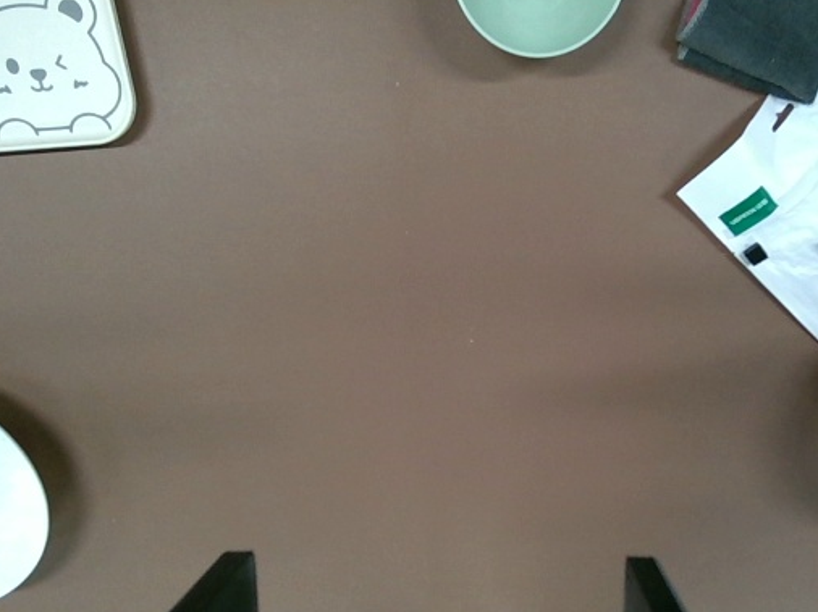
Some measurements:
forward fingertip travel left to the pale green bowl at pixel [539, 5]: 33 centimetres.
gripper line-up move for the pale green bowl: Right by 5 centimetres, up by 27 centimetres.
